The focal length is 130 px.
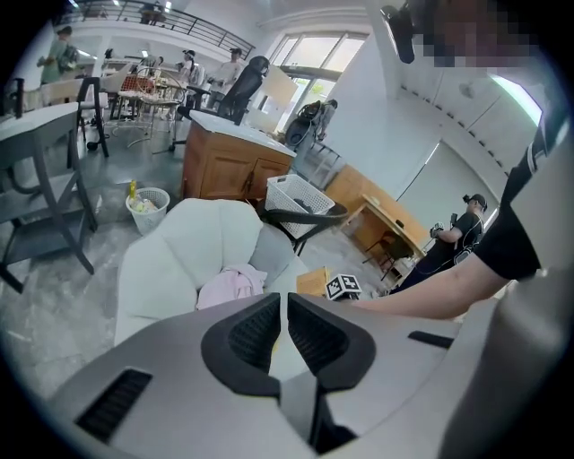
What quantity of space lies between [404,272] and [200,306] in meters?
3.164

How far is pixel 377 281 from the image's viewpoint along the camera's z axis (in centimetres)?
176.4

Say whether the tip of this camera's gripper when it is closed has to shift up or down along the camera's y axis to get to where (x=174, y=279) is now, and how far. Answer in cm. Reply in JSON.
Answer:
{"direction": "down", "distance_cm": 11.5}

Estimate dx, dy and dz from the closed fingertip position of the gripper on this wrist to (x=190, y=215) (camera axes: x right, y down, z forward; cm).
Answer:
(-34.0, -9.2, 30.1)

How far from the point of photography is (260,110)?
2707 millimetres

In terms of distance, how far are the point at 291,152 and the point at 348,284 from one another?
0.881 meters

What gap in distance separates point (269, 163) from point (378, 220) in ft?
7.789

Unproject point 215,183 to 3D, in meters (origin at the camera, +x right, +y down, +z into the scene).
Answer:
(-0.373, -0.230, 0.650)

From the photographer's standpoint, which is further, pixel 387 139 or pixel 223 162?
pixel 387 139

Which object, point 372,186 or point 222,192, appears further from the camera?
point 372,186

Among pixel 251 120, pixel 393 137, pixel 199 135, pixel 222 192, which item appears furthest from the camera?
pixel 251 120

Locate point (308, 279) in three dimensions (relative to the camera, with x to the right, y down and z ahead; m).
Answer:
(0.094, 0.229, 0.566)

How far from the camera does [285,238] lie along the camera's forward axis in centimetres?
74.8

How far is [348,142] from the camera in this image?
235.6 cm

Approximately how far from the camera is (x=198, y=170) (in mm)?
566

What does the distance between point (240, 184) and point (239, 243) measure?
1.268 ft

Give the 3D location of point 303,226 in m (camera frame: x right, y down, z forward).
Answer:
(0.092, -0.003, 0.730)

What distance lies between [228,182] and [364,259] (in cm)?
229.2

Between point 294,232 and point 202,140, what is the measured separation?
68.4 centimetres

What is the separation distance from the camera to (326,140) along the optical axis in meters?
2.598

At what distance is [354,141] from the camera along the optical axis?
2.284m

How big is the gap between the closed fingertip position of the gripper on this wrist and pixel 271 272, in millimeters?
601

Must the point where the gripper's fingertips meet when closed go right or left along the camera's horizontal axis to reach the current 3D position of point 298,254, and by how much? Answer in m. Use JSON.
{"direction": "right", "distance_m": 0.104}

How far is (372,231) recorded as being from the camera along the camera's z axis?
2378mm

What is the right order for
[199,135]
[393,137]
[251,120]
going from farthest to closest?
[251,120] > [393,137] > [199,135]

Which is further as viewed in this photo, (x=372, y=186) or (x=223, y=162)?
(x=372, y=186)

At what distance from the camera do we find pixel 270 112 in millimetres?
2985
